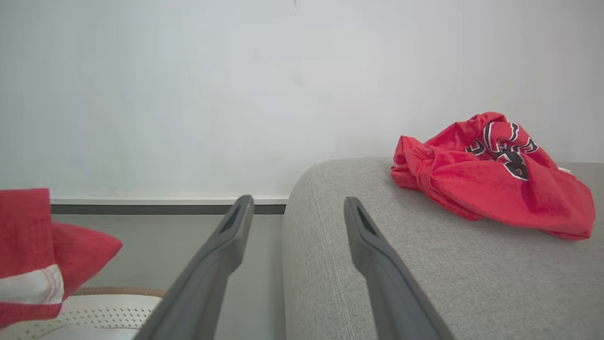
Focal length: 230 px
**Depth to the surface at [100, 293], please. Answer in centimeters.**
I'd say 38.5 cm.

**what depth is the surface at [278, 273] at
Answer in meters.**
About 0.619 m from the camera.

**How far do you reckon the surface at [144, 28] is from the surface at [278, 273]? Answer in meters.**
I'd say 0.658 m.

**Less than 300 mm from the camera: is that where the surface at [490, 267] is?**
Yes

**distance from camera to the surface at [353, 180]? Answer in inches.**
Depth: 14.5 in.

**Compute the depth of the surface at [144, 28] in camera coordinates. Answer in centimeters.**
Its depth is about 48.5 cm.

